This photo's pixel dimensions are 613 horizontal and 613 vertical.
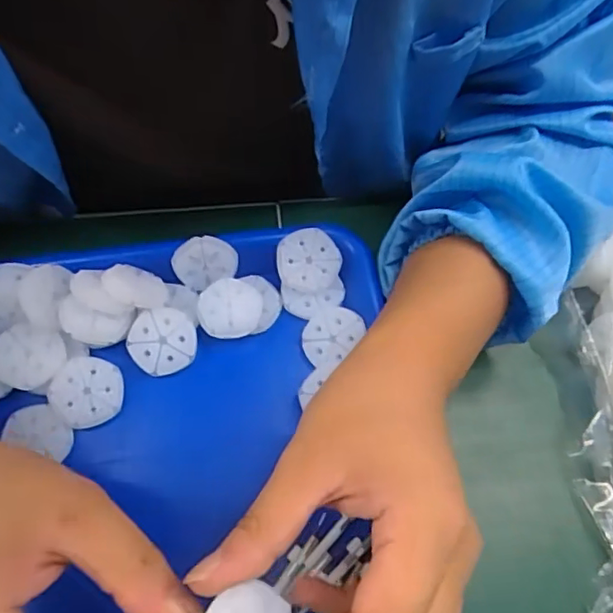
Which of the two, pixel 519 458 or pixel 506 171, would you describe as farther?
pixel 519 458

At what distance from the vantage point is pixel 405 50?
28.1 centimetres

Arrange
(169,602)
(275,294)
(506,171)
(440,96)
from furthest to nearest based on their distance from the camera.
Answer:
(275,294) → (440,96) → (506,171) → (169,602)

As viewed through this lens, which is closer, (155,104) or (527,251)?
(527,251)

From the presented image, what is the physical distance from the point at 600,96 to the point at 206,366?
27.0cm

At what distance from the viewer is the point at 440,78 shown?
0.307 m

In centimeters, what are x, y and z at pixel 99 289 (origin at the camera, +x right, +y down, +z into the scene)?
(-11.7, -1.0, 32.3)

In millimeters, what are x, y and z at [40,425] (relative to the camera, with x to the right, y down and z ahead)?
(-147, 66, 316)

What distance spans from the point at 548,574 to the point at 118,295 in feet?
0.924

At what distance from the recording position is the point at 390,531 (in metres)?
0.197

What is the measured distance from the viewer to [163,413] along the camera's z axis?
34.0cm

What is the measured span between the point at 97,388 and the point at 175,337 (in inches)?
2.01

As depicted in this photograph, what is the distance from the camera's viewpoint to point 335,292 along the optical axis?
0.353m

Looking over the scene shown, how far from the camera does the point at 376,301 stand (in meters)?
0.337

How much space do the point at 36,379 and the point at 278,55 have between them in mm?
227

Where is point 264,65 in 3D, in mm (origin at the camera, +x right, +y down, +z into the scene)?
(-24, -140, 331)

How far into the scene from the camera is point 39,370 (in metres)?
0.317

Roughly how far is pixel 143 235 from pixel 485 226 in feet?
0.755

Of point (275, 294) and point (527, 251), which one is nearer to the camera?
point (527, 251)

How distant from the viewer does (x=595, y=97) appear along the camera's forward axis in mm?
308

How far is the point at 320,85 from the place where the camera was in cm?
28.3

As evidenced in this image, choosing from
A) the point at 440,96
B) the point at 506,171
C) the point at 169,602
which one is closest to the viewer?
the point at 169,602

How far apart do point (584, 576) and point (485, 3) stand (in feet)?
0.956
